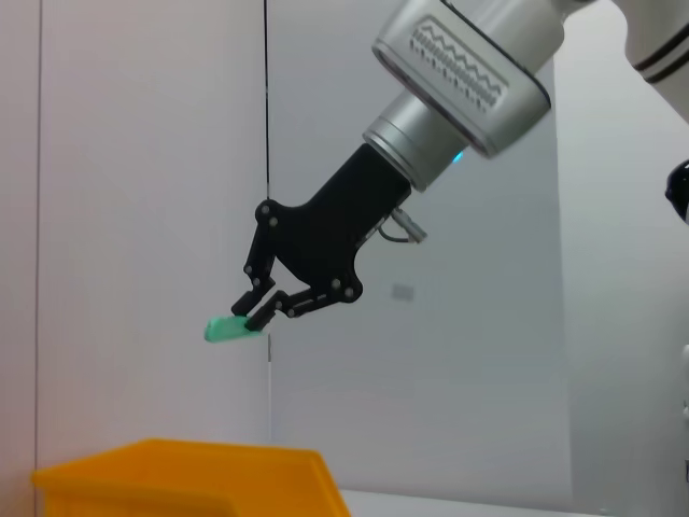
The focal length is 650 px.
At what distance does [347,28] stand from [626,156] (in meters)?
1.760

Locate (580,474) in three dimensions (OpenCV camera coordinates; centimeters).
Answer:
(87.0, 76.2, 236.6)

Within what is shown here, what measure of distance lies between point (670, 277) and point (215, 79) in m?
1.960

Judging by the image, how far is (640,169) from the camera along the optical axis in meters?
2.338

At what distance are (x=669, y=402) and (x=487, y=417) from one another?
173.8 centimetres

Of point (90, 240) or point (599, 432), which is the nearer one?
point (90, 240)

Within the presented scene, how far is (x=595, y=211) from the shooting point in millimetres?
2372

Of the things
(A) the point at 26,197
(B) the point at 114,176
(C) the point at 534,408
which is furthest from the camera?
(C) the point at 534,408

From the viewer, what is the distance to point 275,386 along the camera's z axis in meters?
0.933

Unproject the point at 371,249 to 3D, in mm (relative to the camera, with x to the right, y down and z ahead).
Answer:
(47, -17, 892)

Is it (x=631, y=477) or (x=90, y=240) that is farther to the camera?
(x=631, y=477)

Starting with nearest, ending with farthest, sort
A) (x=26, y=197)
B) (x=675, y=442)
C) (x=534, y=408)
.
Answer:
(x=26, y=197) → (x=534, y=408) → (x=675, y=442)

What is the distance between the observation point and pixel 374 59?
2.964 ft

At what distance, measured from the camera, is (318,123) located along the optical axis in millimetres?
929

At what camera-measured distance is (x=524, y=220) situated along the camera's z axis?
82.8 centimetres

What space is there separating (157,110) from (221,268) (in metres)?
0.210

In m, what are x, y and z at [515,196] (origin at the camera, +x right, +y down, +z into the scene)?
(0.225, -0.082, 0.833)

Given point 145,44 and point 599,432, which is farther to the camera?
point 599,432

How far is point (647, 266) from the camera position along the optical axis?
2308 mm

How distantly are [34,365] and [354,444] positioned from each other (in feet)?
1.497

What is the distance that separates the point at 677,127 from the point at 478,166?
71.24 inches

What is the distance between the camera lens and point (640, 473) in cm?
228.6

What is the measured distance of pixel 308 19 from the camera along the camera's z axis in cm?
94.1
